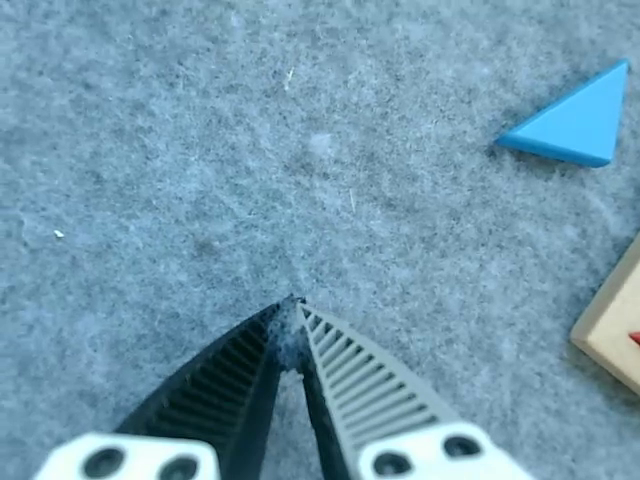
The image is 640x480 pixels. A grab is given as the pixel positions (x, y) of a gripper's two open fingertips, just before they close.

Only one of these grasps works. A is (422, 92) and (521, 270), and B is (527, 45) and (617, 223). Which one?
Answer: B

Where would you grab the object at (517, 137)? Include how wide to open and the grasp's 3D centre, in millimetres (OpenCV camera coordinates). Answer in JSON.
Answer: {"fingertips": [[531, 71], [615, 200]], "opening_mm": 47, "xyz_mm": [77, -32, 138]}

